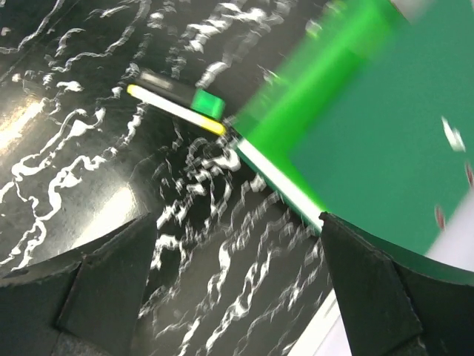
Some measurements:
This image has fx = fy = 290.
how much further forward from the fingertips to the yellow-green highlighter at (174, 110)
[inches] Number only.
8.7

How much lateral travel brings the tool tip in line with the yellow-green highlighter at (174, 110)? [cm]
left 8.0

